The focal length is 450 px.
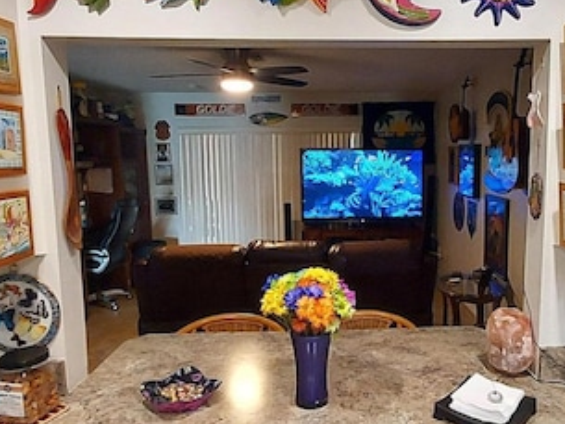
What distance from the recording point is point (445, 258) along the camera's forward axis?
4.93 meters

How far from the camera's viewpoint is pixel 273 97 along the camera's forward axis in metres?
5.35

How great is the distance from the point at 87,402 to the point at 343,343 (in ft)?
2.93

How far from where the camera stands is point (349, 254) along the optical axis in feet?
9.86

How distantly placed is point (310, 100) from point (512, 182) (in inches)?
123

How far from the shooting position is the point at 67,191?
1.61m

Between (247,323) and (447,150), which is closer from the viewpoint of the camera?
(247,323)

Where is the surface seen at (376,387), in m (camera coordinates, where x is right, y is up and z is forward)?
(0.32, -0.58, 1.48)

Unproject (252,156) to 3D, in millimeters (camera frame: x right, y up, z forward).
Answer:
(-310, 675, 5480)

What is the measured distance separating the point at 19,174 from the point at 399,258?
220cm

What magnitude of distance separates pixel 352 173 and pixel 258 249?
7.00 feet

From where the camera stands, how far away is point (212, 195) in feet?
18.4

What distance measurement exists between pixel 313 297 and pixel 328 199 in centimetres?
382

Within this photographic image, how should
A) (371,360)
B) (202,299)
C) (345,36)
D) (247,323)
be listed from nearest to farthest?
(345,36), (371,360), (247,323), (202,299)

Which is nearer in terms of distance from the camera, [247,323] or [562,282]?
[562,282]

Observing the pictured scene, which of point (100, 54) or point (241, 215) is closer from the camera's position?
point (100, 54)

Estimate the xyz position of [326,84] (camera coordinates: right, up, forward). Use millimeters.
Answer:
(503, 1368, 4719)

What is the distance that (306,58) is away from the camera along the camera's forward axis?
3412mm

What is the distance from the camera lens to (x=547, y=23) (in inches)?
50.4

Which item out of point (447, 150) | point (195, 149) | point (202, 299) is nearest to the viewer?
point (202, 299)

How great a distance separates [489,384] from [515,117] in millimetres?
1845

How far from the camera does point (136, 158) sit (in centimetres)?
540

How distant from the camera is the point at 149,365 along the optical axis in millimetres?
1767
